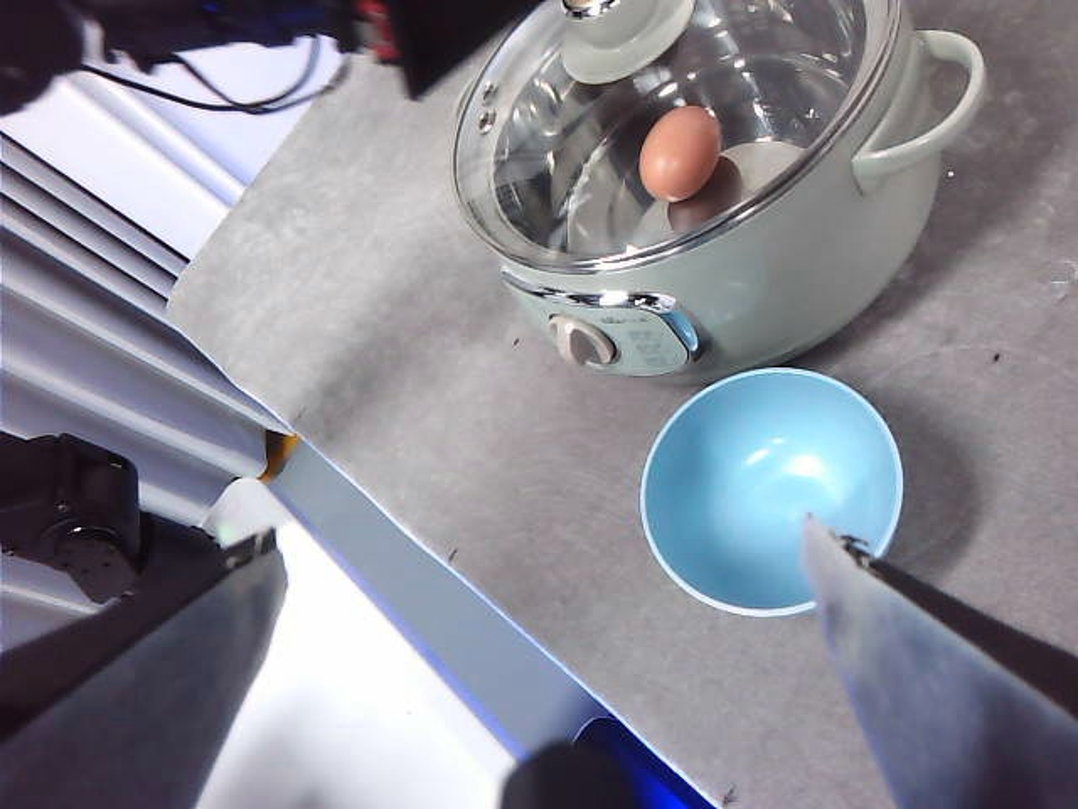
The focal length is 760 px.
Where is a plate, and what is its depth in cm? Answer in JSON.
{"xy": [773, 489], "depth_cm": 39.5}
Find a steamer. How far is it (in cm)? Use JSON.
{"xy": [741, 236], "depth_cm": 32.8}
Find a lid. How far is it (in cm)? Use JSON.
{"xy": [674, 118], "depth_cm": 43.3}
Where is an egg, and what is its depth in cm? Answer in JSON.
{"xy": [683, 152], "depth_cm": 42.7}
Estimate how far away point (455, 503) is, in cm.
51.0
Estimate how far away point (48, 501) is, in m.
0.439
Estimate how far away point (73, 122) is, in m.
1.288
